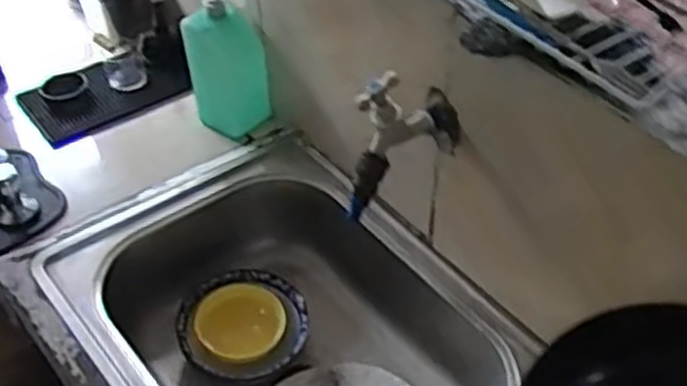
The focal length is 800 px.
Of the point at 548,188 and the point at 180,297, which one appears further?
the point at 180,297

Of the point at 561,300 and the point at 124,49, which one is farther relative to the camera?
the point at 124,49

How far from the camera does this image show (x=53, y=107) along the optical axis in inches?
51.05

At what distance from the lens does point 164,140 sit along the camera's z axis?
1289 mm

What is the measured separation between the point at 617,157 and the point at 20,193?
78.7 centimetres

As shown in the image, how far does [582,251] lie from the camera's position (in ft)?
3.339

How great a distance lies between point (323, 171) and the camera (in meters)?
1.181

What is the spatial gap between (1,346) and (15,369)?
0.132 ft

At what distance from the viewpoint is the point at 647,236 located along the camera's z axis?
97.6cm

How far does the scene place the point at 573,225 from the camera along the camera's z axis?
3.277ft

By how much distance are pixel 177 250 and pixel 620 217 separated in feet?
2.004

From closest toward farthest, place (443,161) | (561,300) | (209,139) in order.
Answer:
(443,161) → (561,300) → (209,139)

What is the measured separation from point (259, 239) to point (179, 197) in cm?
13.8

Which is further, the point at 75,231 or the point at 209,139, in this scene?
the point at 209,139

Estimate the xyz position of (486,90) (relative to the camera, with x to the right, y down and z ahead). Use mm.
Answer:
(155, -110, 863)

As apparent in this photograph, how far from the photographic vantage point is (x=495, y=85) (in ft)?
2.809

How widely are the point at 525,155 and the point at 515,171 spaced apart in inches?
1.07

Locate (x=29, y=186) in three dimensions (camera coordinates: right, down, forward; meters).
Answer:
(-0.443, -0.008, 1.161)

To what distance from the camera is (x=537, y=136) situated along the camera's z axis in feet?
2.995

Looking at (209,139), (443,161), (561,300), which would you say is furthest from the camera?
(209,139)

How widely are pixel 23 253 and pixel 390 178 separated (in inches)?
19.75

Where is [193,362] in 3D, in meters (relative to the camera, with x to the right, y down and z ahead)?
(-0.199, 0.226, 1.064)

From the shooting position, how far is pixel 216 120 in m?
1.295
